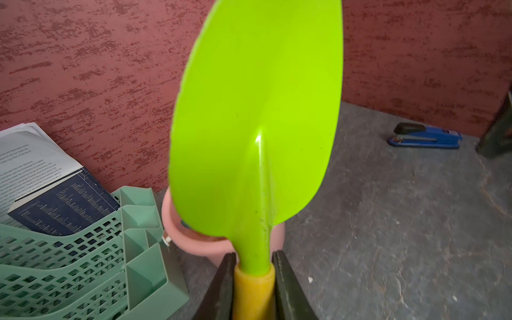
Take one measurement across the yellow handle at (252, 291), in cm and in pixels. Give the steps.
Physical size ~ 1.6 cm
Endpoints: (234, 291), (274, 291)
Size in the image = 274 - 234 = 40 px
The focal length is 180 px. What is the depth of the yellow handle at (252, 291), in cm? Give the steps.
Depth = focal length * physical size / size in the image = 180 * 1.6 / 40 = 7.2 cm
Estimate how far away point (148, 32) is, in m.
0.437
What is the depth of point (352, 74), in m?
0.719
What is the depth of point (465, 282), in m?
0.293
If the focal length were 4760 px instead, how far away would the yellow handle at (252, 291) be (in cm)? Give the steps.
Depth = focal length * physical size / size in the image = 4760 * 1.6 / 40 = 190.4 cm
